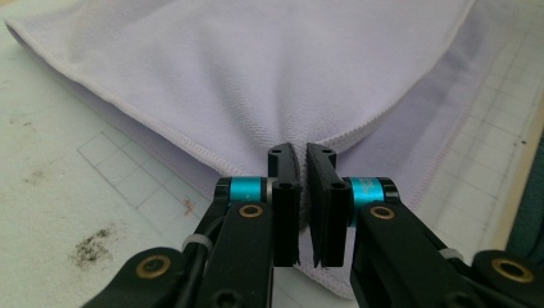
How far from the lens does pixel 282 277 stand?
0.465ft

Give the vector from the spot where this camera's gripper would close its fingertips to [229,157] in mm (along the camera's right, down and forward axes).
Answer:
(-33, -6, 36)

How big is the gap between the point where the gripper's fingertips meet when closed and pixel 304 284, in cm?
6.4

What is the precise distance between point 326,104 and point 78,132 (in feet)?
0.586

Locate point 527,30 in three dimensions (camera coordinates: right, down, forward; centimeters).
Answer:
(24.4, -11.8, 26.5)

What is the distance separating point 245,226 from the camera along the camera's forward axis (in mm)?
66

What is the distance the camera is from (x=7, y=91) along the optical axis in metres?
0.231

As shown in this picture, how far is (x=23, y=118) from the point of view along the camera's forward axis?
0.212 meters

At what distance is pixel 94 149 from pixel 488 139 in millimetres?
274

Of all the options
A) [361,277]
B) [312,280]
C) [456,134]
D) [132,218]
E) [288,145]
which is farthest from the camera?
[456,134]

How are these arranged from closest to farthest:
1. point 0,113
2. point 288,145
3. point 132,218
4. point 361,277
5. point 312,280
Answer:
point 361,277 < point 288,145 < point 312,280 < point 132,218 < point 0,113

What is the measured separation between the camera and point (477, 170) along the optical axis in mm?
177

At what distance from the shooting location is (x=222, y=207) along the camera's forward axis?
0.265 feet

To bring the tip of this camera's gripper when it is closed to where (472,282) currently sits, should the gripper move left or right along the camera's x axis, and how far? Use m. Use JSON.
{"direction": "right", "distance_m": 0.029}

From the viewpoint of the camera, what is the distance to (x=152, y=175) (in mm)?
180

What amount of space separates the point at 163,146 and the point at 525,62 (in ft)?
1.001

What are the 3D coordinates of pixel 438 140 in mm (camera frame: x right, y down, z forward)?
(115, -9, 191)

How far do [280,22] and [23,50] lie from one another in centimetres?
25.3

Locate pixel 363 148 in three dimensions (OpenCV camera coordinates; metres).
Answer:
(0.061, -0.004, 0.185)

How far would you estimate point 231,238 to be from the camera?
2.44 inches

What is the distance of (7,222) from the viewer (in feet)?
0.536

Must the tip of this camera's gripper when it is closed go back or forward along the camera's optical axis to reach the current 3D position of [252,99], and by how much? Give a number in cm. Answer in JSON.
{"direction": "forward", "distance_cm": 5.0}

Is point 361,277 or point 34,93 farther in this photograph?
point 34,93

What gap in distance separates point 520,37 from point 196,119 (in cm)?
30.3

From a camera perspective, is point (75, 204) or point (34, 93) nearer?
point (75, 204)

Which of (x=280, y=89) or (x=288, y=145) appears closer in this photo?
(x=288, y=145)

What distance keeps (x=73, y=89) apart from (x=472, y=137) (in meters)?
0.310
